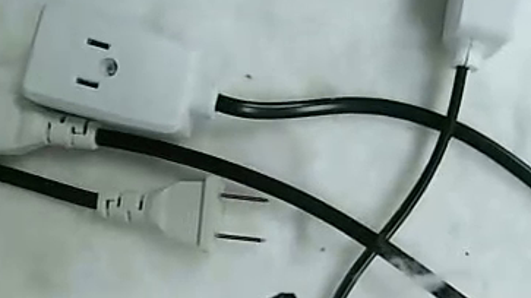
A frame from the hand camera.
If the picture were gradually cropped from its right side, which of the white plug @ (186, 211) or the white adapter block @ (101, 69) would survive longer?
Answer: The white adapter block.
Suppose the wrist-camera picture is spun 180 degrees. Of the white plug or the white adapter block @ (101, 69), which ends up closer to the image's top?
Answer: The white plug.
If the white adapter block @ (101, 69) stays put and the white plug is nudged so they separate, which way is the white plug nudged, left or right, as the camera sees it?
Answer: Right.
